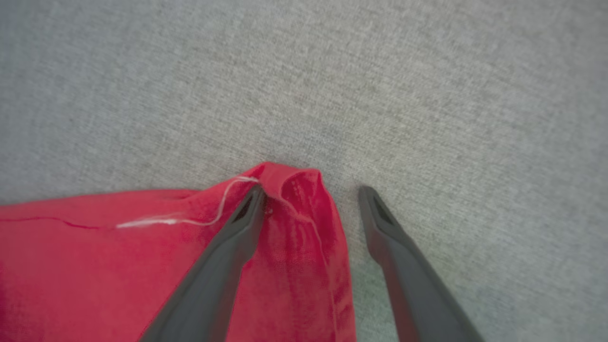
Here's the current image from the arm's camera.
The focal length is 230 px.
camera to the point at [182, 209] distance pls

9.8 cm from the camera.

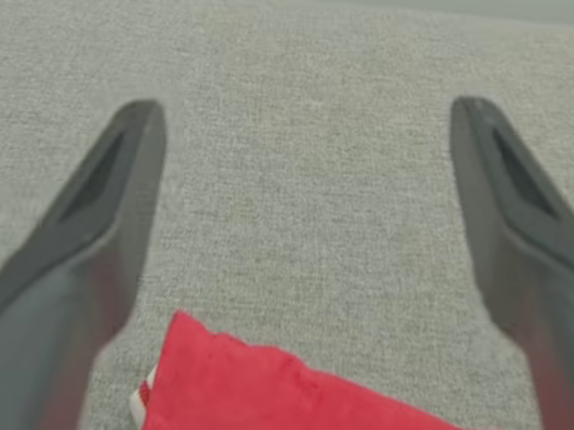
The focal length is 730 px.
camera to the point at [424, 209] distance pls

29.9 cm from the camera.

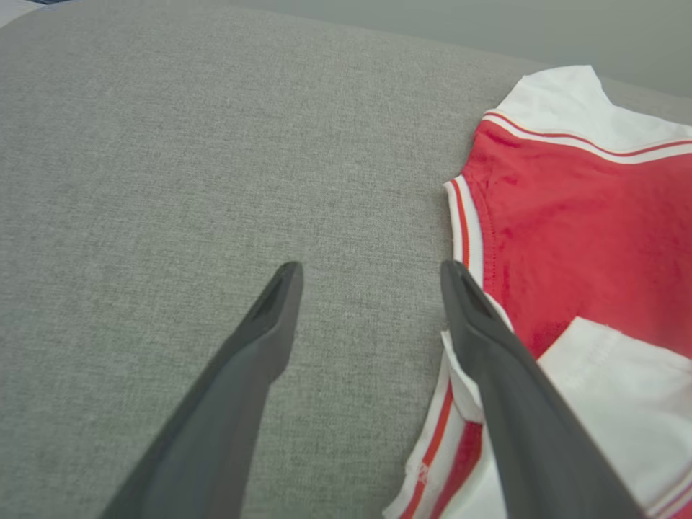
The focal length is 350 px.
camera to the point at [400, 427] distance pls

14.1 cm from the camera.

